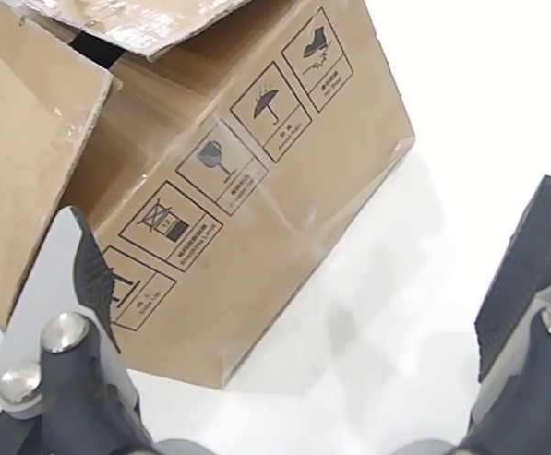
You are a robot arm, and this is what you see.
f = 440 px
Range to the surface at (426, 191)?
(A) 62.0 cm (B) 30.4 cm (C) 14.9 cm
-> (B)
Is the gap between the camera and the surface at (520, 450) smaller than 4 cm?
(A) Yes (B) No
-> (B)
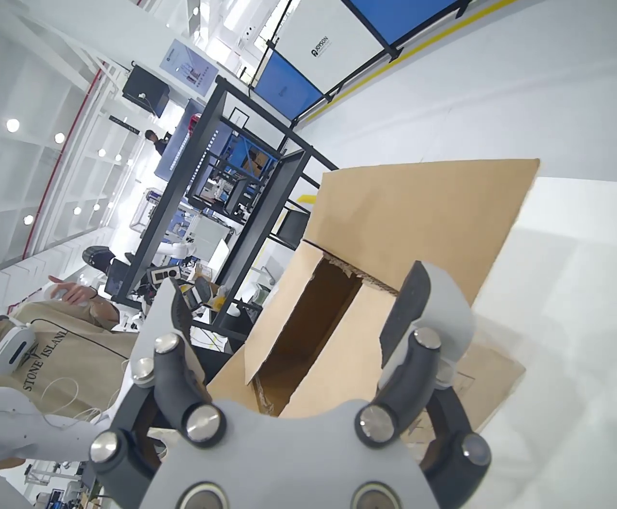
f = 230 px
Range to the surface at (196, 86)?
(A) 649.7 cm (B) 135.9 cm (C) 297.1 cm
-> (C)
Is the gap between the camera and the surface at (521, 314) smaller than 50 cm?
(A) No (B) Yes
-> (B)
